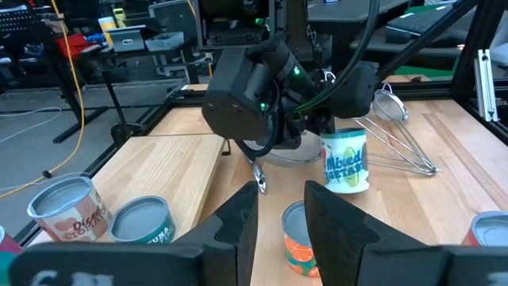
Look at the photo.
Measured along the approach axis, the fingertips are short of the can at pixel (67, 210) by 13 centimetres.
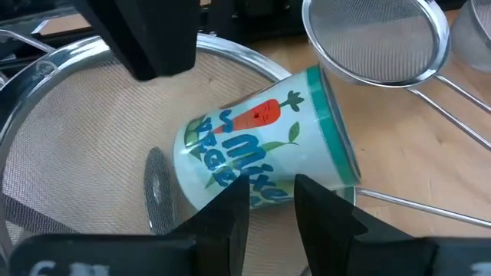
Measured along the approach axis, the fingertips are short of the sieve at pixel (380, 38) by 12 centimetres.
